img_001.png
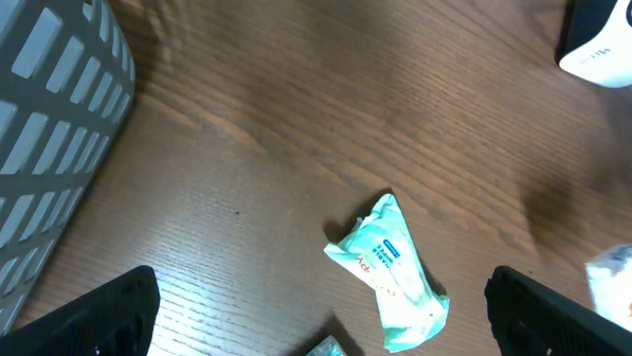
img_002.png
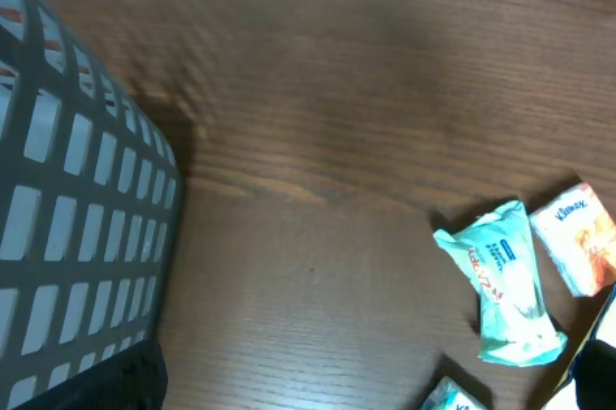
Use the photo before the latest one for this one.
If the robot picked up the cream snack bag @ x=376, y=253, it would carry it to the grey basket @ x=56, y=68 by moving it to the left in the frame.
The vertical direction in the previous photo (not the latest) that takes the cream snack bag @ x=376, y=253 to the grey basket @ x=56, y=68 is up.
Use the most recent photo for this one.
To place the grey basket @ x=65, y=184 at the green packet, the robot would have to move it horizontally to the right in the image.
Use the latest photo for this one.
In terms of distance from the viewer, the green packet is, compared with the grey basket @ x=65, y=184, farther.
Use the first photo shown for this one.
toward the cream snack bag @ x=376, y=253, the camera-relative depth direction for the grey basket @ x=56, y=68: farther
